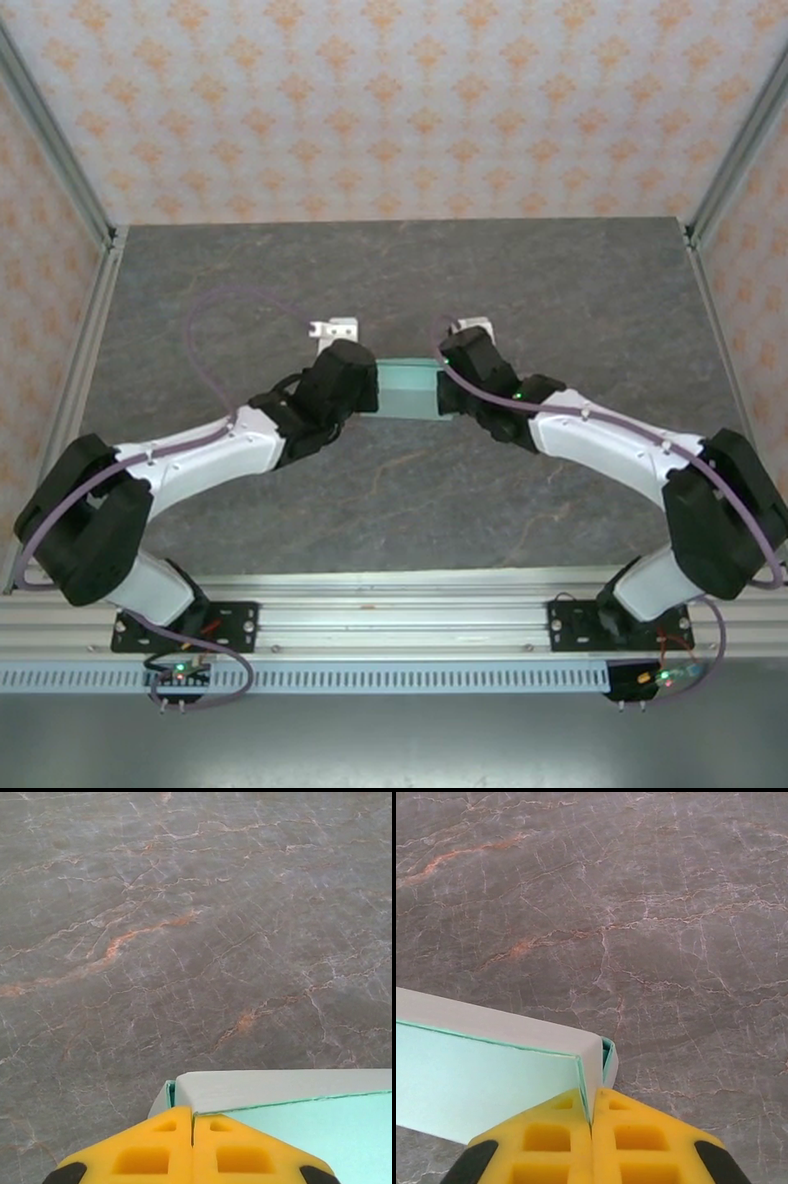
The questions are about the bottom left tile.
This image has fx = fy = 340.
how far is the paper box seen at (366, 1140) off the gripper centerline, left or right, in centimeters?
6.1 to the right
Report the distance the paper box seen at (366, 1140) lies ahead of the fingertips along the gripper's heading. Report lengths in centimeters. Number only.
1.8
